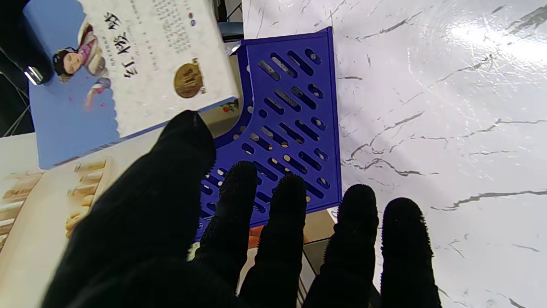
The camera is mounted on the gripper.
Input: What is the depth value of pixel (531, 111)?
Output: 170 mm
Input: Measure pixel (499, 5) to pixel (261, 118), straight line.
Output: 262 mm
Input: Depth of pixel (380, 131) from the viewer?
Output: 314 mm
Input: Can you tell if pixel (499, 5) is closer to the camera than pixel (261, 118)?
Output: yes
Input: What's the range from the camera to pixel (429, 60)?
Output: 233 mm
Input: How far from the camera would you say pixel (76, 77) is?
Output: 245 mm
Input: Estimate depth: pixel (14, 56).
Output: 241 mm
